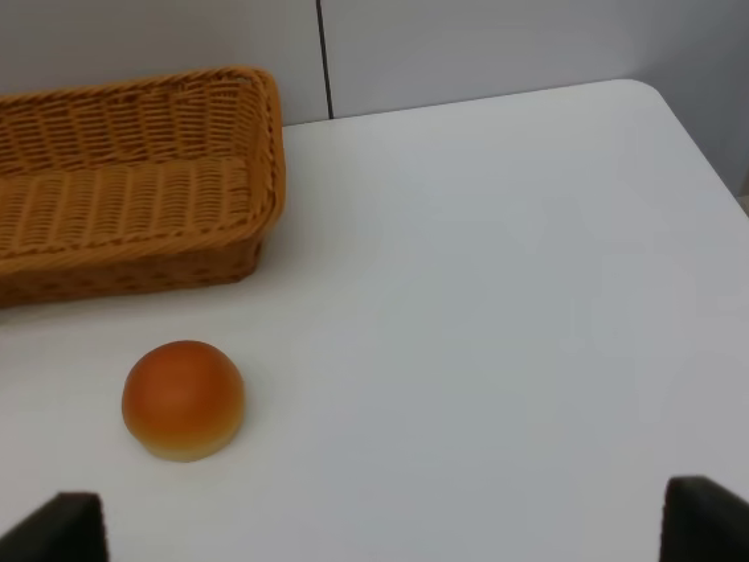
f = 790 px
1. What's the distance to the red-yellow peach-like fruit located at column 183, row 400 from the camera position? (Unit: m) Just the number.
0.422
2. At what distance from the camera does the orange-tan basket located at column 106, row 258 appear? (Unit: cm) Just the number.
47.7
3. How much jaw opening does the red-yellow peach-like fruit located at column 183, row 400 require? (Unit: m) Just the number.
0.066
